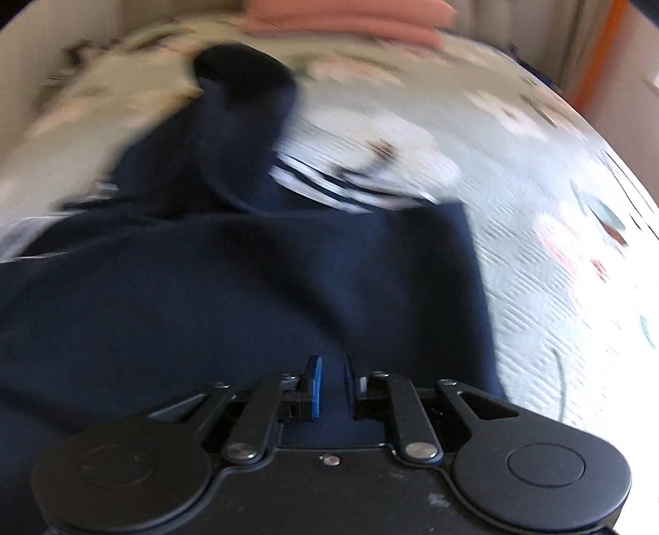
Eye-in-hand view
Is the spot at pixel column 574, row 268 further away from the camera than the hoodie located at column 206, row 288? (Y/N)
Y
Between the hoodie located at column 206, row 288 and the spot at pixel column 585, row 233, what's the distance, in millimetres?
Estimated: 453 mm.
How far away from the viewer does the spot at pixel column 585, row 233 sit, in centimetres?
It's roughly 30.7 cm from the lens.
